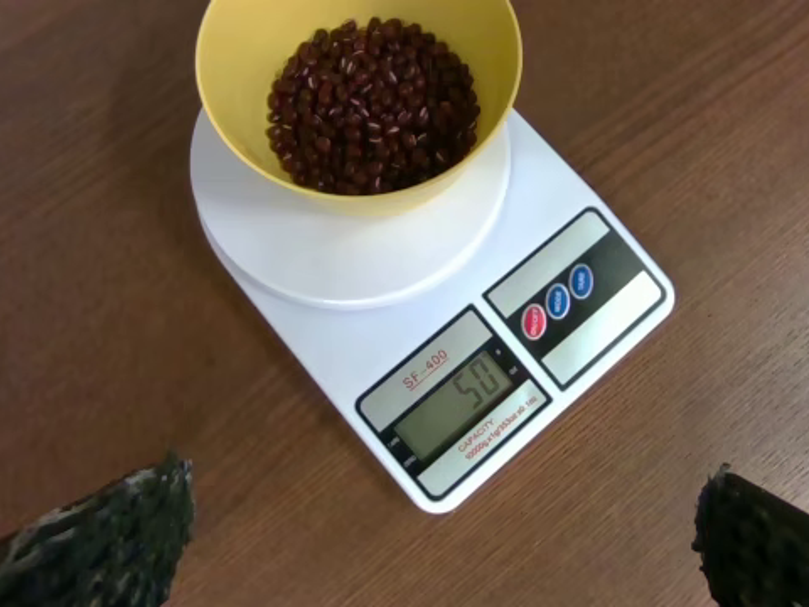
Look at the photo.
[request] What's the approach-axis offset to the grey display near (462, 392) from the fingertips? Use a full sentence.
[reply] Along the gripper's pointing direction, the grey display near (462, 392) lies ahead of the fingertips by 0.127 m.
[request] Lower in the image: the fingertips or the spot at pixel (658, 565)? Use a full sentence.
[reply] In the image, the spot at pixel (658, 565) appears lower than the fingertips.
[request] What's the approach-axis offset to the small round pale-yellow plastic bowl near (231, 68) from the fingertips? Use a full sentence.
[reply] Along the gripper's pointing direction, the small round pale-yellow plastic bowl near (231, 68) lies ahead of the fingertips by 0.163 m.
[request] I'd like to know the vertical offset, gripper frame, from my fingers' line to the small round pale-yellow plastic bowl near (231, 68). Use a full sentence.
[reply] The vertical component of the small round pale-yellow plastic bowl near (231, 68)'s offset from the gripper axis, in the wrist image, is 0.062 m up.
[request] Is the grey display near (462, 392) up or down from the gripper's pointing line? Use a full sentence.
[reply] In gripper coordinates, the vertical direction toward the grey display near (462, 392) is down.
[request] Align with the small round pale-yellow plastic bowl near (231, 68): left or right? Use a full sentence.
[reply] The side of the gripper that the small round pale-yellow plastic bowl near (231, 68) is on is the left.
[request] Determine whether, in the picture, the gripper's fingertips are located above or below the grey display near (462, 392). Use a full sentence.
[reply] In the picture, the gripper's fingertips are below the grey display near (462, 392).
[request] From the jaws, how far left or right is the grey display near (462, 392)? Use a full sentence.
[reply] I need to move sideways to line up with the grey display near (462, 392), and the move is 0.004 m to the right.
